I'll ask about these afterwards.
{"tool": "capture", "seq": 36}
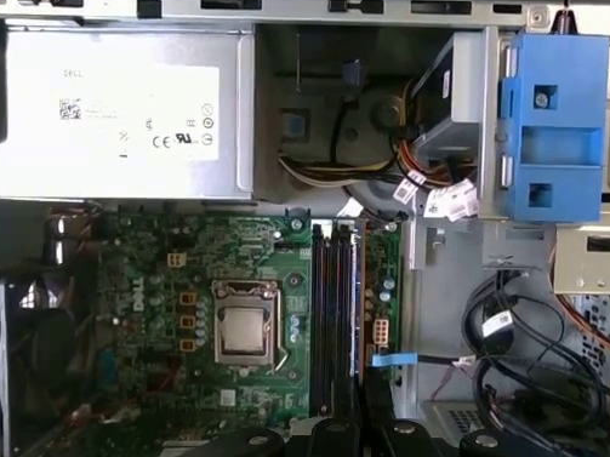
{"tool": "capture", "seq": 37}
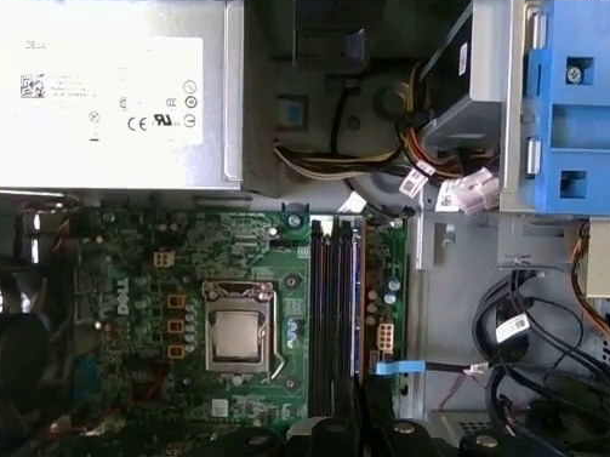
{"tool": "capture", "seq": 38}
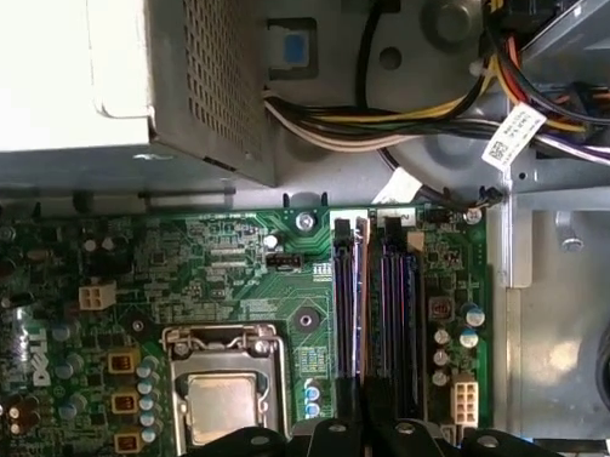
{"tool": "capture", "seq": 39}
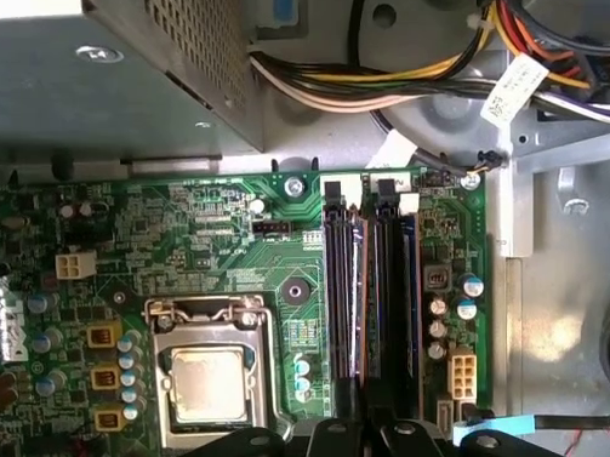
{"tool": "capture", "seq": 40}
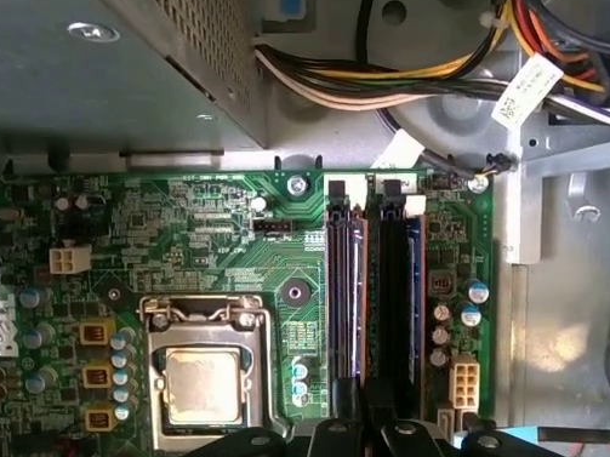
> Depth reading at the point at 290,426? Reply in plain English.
The range from the camera to the point at 290,426 is 20.0cm.
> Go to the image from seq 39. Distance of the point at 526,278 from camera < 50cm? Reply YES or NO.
YES
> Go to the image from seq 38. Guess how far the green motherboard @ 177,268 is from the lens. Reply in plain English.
In camera coordinates, the green motherboard @ 177,268 has a depth of 21.3cm.
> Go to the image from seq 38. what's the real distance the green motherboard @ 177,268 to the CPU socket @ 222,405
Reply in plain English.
The real-world distance between the green motherboard @ 177,268 and the CPU socket @ 222,405 is approximately 6.4cm.
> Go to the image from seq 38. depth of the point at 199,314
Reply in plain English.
The depth of the point at 199,314 is 21.3cm.
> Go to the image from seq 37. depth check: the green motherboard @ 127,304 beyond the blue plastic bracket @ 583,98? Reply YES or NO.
YES
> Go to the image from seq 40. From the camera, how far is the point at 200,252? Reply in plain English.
The distance from the camera to the point at 200,252 is 19.7cm.
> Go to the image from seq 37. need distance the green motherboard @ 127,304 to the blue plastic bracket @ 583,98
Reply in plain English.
The Euclidean distance from the green motherboard @ 127,304 to the blue plastic bracket @ 583,98 measures 30.8cm.
